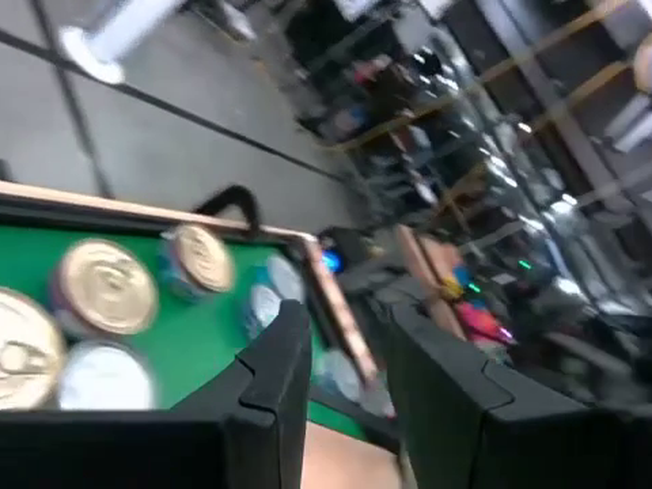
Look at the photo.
**Is the canned seafood tin at (x=102, y=284) slimmer than 20 cm? True or false?**
True

**left or right: which way should the canned seafood tin at (x=102, y=284) move to be centred horizontally in the shot?**
right

